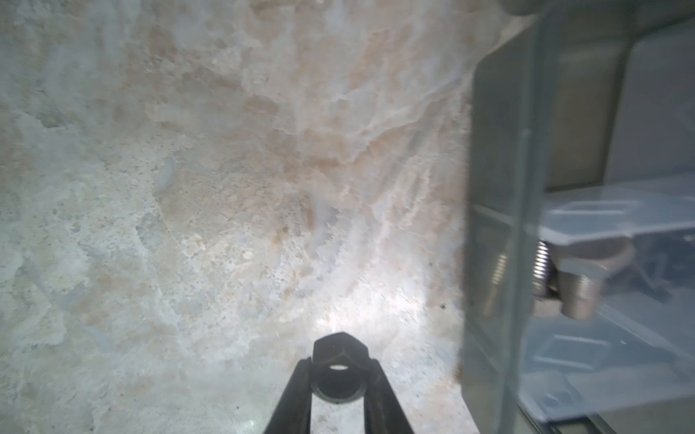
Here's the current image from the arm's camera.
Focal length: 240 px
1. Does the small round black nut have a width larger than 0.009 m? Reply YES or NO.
YES
